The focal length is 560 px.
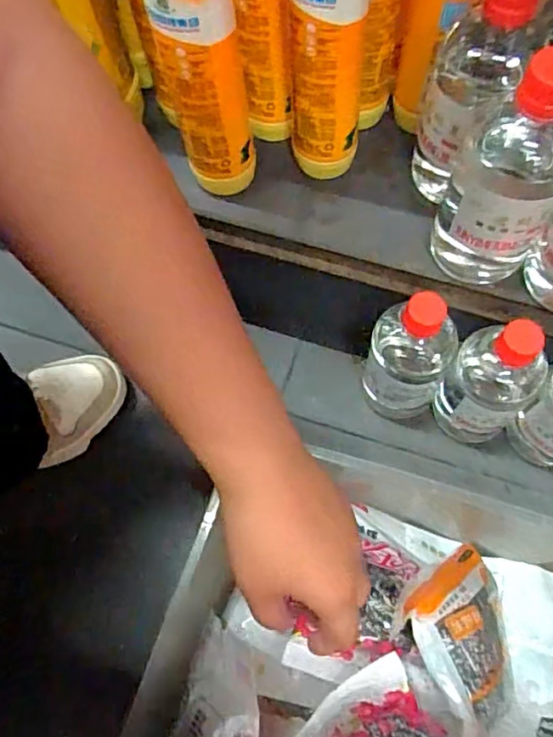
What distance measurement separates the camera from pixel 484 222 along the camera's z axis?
357 mm

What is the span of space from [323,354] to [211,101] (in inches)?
11.35

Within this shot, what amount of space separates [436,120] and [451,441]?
11.77 inches

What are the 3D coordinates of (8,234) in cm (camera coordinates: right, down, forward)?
(-10.2, -5.1, 21.7)

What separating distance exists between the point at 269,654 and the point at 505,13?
47.4 cm

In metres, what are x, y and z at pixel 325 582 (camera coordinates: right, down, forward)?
(0.026, 0.110, 0.293)

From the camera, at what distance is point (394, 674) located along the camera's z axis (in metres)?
0.379

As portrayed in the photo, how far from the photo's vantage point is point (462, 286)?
1.426 ft

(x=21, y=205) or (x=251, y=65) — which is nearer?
(x=21, y=205)

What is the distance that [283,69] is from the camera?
0.411m

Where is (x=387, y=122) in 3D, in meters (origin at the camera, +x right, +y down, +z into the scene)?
(0.101, -0.222, 0.505)

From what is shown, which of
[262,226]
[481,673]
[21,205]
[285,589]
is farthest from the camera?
[262,226]

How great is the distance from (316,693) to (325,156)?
399mm

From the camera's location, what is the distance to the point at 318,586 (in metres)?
0.292

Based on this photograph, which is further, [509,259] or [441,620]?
[509,259]

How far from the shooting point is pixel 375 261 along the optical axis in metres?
0.445

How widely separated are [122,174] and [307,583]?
21.3 cm

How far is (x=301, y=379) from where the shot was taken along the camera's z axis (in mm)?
584

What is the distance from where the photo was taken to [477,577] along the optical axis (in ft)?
1.309

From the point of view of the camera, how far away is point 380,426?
560 mm

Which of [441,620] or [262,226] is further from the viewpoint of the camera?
[262,226]

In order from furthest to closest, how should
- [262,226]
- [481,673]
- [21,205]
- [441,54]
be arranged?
[262,226], [441,54], [481,673], [21,205]

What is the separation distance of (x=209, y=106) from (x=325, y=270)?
0.156 meters
